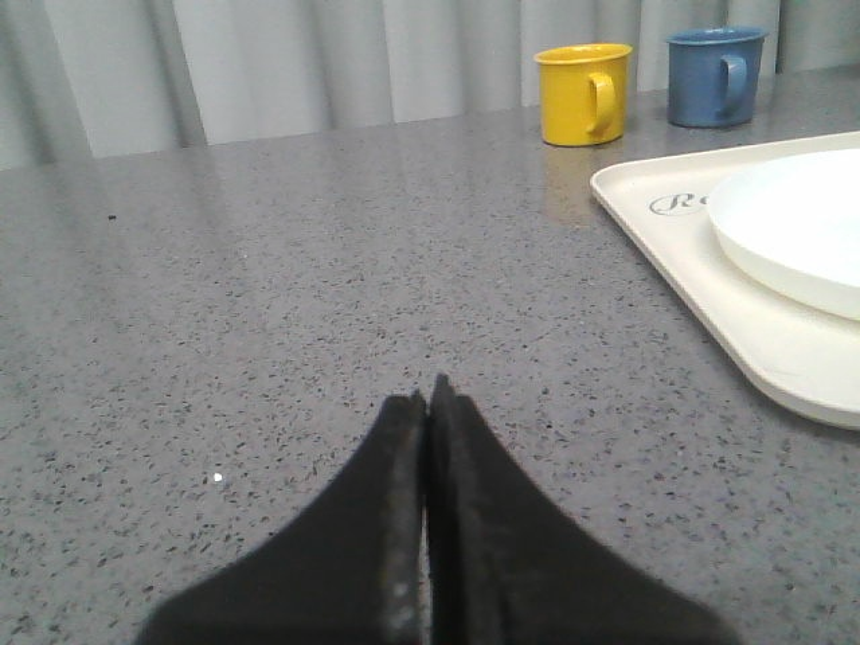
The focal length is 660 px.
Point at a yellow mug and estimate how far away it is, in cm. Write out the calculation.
Pixel: (585, 92)
Opposite edges: (541, 98), (627, 91)
Span in pixels = √((627 − 541)² + (98 − 91)²) = 86 px
Physical span ≈ 6.8 cm
Depth = focal length × physical span ÷ span in pixels = 660 × 6.8 ÷ 86 = 52.2 cm
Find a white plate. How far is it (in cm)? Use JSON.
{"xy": [793, 222], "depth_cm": 35.4}
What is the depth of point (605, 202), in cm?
39.4
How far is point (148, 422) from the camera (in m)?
0.262
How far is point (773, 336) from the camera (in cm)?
26.3
